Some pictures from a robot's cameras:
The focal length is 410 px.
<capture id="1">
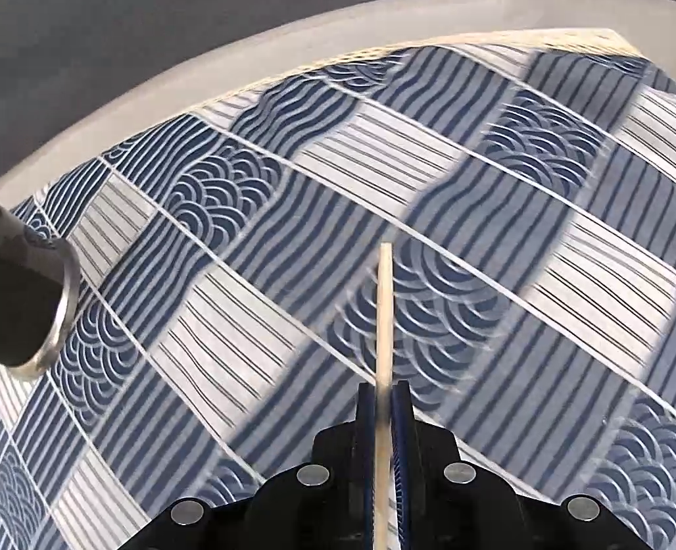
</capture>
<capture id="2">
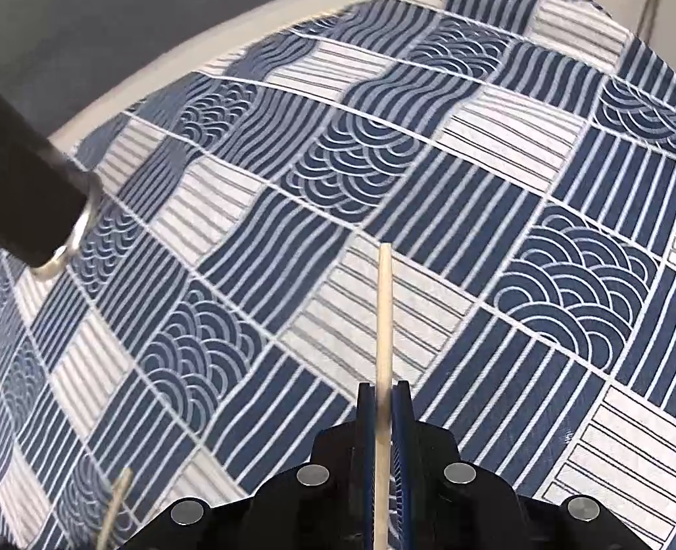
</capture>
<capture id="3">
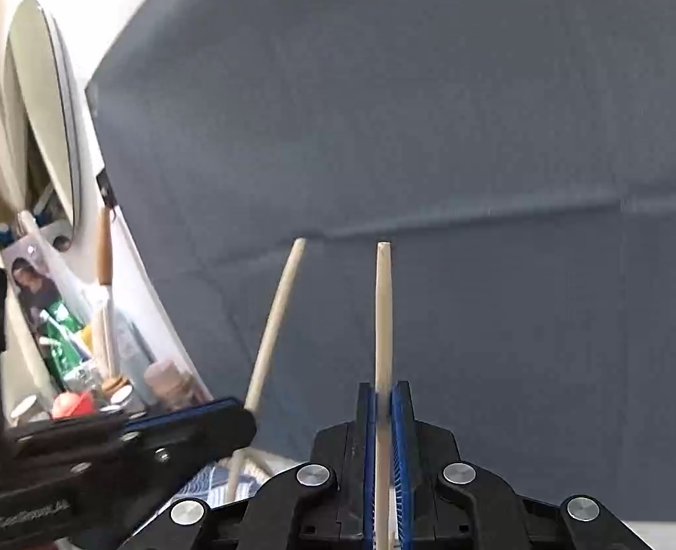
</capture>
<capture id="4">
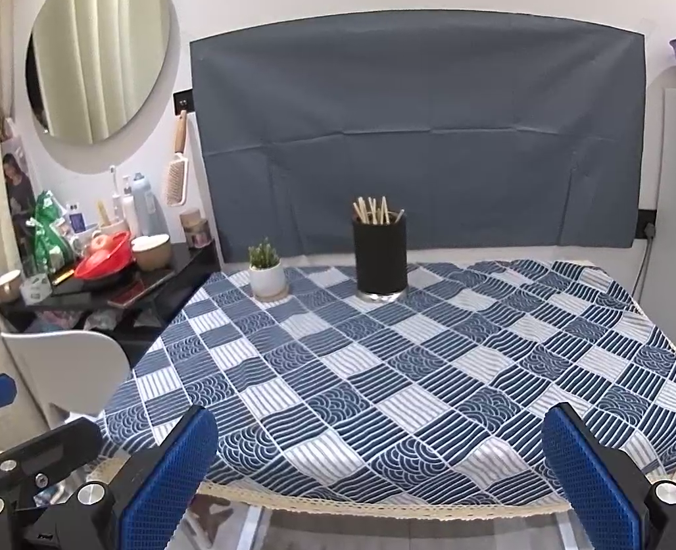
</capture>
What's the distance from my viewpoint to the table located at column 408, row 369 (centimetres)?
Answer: 60.1 centimetres.
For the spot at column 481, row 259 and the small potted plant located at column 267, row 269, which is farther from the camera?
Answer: The spot at column 481, row 259.
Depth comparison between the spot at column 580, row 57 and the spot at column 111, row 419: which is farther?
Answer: The spot at column 580, row 57.
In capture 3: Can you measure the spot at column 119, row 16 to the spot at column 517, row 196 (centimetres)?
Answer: 47.6 centimetres.
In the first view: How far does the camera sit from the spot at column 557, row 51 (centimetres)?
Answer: 23.7 centimetres.
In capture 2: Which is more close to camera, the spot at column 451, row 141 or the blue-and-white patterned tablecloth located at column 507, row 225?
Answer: The blue-and-white patterned tablecloth located at column 507, row 225.
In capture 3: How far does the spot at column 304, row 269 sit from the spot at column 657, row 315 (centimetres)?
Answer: 26.6 centimetres.
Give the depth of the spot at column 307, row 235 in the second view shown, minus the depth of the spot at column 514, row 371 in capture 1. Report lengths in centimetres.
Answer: 5.4 centimetres.
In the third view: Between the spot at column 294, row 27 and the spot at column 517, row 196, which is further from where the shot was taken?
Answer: The spot at column 294, row 27.
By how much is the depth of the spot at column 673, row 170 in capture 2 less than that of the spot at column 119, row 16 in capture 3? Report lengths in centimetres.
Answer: 18.4 centimetres.
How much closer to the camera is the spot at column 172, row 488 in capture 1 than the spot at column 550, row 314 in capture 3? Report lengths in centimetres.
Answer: 3.8 centimetres.
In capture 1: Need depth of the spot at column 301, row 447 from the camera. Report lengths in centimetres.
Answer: 18.4 centimetres.
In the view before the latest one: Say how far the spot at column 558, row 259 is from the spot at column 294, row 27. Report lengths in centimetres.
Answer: 23.2 centimetres.
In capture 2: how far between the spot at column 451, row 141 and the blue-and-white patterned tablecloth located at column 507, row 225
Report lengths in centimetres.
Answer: 6.7 centimetres.
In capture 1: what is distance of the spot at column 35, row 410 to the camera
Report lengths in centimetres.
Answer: 23.0 centimetres.
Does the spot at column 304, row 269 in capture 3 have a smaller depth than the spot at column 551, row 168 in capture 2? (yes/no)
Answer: No.
